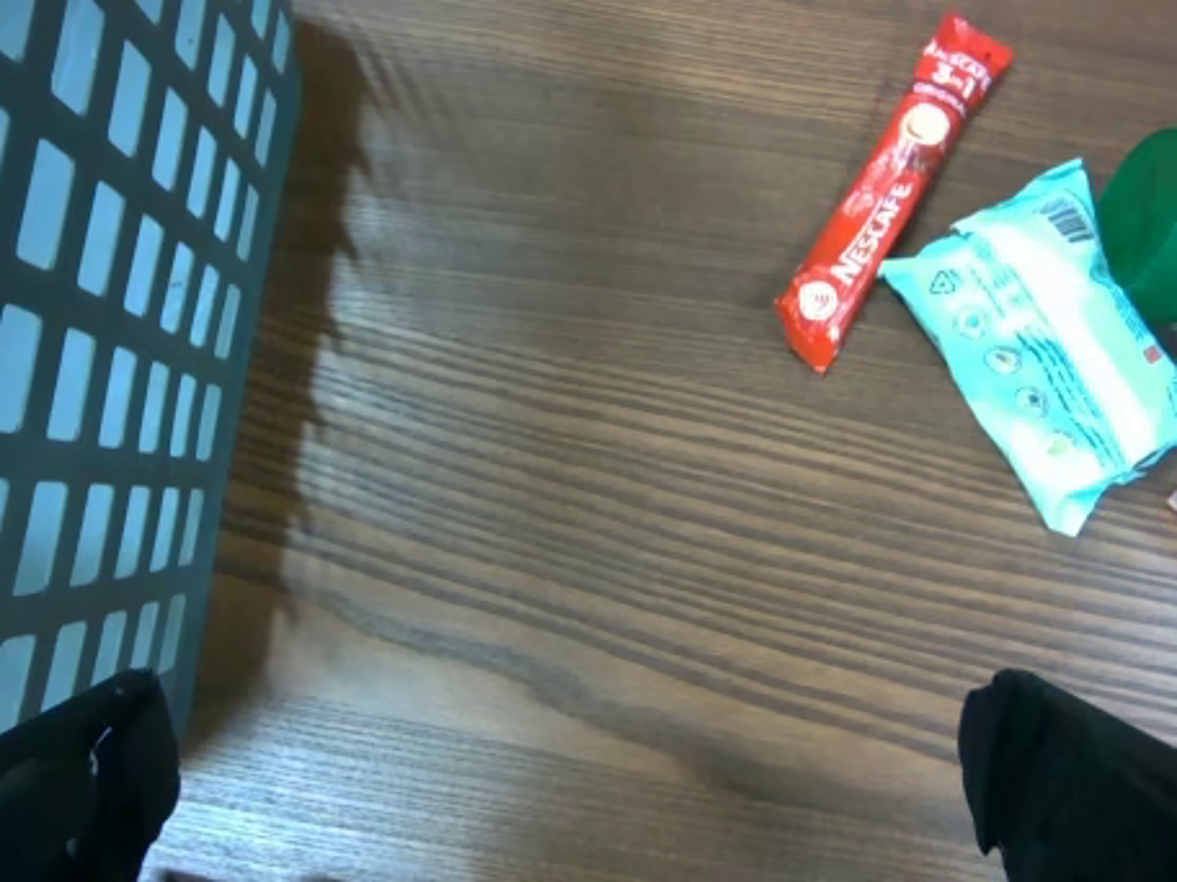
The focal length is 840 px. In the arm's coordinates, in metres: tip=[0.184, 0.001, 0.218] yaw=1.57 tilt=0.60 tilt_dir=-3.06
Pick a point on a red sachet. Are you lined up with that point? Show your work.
Red sachet: pixel (966, 60)
Spot straight below the gripper: (607, 589)
Offset right in the image ≈ 0.143 m
Offset up in the image ≈ 0.211 m
Image right, in the arm's axes = (cos(yaw), sin(yaw)) = (cos(1.57), sin(1.57)) = (0.001, 1.000)
Image up, in the arm's axes = (-sin(yaw), cos(yaw)) = (-1.000, 0.001)
Move = offset right × image right + offset up × image up = 0.143 × (0.001, 1.000) + 0.211 × (-1.000, 0.001) = (-0.211, 0.143) m
Target = tip + move = (0.184, 0.001) + (-0.211, 0.143) = (-0.027, 0.144) m
Distance to move = √((-0.211)² + 0.143²) = 0.255 m
Lined up (within 0.02 m)? 0.255 ≥ 0.02, so no
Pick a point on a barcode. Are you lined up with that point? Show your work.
Barcode: pixel (1062, 212)
Spot straight below the gripper: (607, 589)
Offset right in the image ≈ 0.165 m
Offset up in the image ≈ 0.138 m
Image right, in the arm's axes = (cos(yaw), sin(yaw)) = (cos(1.57), sin(1.57)) = (0.001, 1.000)
Image up, in the arm's axes = (-sin(yaw), cos(yaw)) = (-1.000, 0.001)
Move = offset right × image right + offset up × image up = 0.165 × (0.001, 1.000) + 0.138 × (-1.000, 0.001) = (-0.138, 0.165) m
Target = tip + move = (0.184, 0.001) + (-0.138, 0.165) = (0.046, 0.166) m
Distance to move = √((-0.138)² + 0.165²) = 0.215 m
Lined up (within 0.02 m)? 0.215 ≥ 0.02, so no
